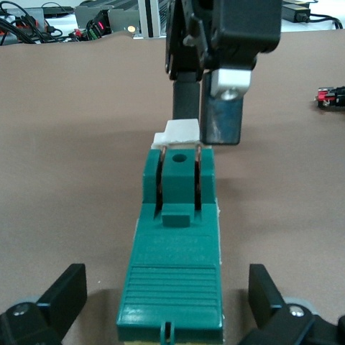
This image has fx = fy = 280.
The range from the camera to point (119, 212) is 20.0 cm.
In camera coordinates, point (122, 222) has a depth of 19.2 cm.
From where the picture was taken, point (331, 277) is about 14.8 cm away.
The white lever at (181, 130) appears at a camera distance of 18.8 cm.
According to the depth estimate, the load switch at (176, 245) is 13.4 cm from the camera.
